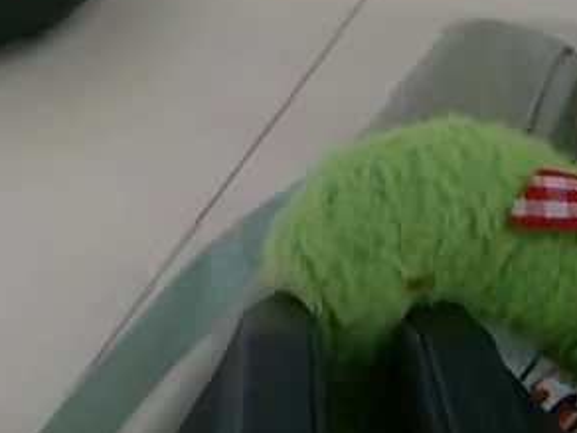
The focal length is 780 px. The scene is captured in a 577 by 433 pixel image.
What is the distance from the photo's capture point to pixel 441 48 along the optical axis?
182 millimetres

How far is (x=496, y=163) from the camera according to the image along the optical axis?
9.4 cm

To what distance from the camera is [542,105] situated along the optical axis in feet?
0.581

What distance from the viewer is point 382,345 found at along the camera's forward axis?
8.9 centimetres

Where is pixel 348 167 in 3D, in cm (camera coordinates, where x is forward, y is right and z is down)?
(9.2, 0.7, -0.6)

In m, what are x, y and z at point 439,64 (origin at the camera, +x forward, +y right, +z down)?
(0.177, 0.034, -0.034)

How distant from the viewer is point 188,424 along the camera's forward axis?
7.2cm

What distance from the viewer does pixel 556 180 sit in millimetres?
96

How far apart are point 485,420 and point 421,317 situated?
19 millimetres

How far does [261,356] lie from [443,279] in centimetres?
2.6

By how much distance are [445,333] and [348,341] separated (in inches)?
0.47

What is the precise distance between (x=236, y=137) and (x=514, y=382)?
0.332 metres

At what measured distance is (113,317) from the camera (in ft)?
1.034

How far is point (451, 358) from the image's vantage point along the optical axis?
7.6cm

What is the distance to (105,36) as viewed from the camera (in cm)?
47.6

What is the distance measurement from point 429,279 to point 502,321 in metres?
0.012

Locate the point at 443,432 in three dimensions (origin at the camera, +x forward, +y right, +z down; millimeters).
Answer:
(67, 13, 19)
